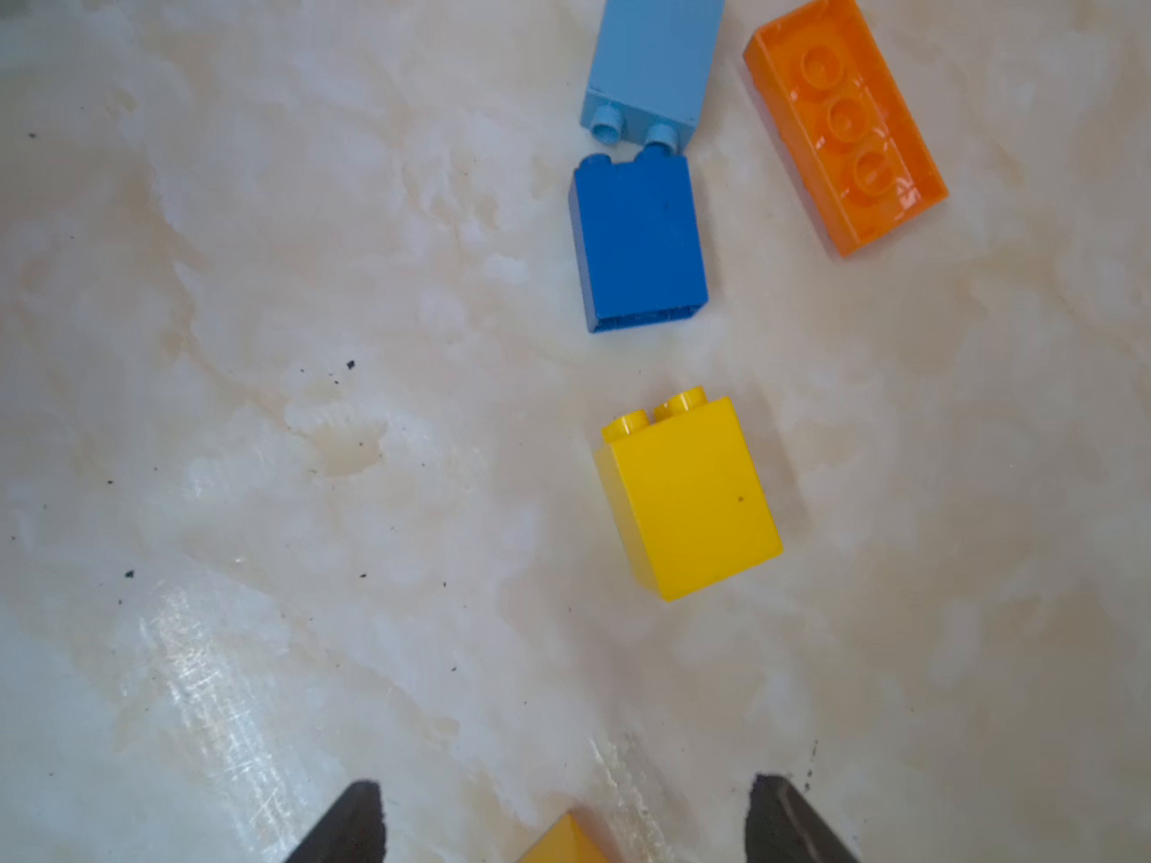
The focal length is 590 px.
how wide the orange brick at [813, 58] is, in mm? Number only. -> 36
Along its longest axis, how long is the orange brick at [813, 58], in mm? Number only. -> 65
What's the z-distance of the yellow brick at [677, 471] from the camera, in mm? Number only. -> 147
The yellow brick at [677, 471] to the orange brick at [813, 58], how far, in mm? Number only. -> 126
